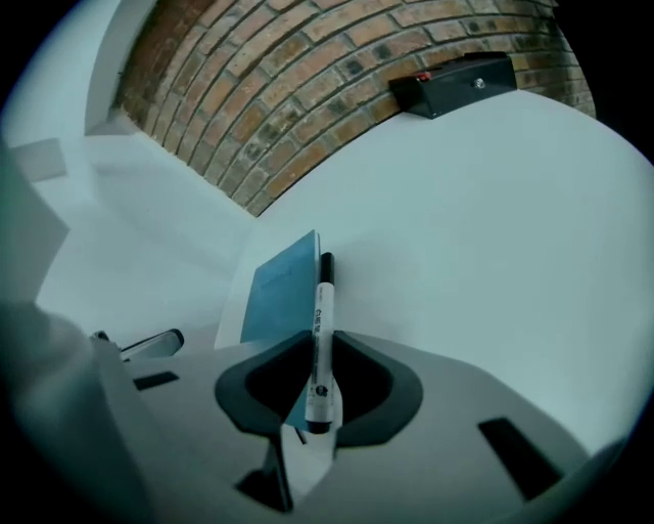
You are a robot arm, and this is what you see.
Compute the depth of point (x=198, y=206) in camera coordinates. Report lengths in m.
roughly 0.367 meters

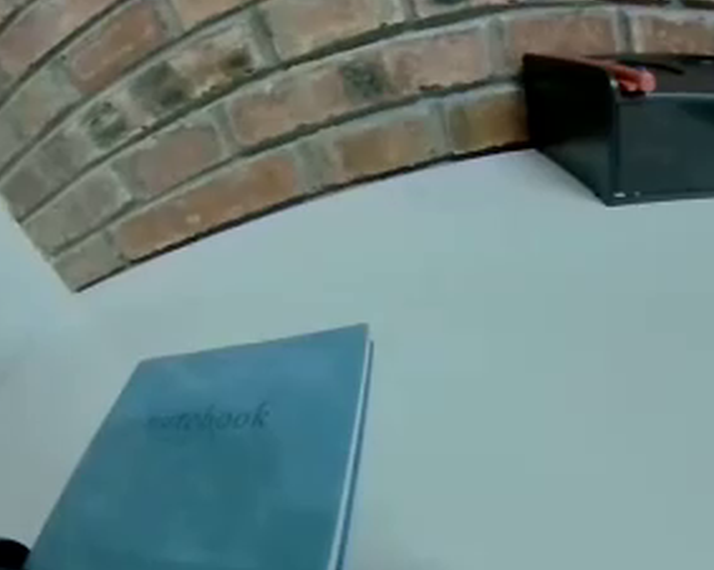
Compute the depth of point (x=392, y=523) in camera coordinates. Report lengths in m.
roughly 0.106 meters

